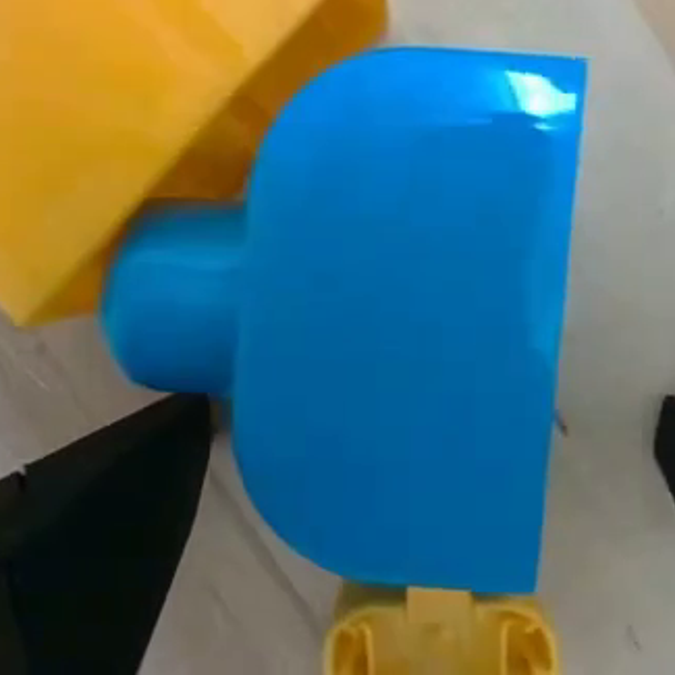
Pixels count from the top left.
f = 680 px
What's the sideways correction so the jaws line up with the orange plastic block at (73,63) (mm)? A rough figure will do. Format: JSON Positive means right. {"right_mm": -43}
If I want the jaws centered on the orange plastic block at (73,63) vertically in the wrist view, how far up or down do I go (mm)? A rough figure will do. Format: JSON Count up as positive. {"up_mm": 55}
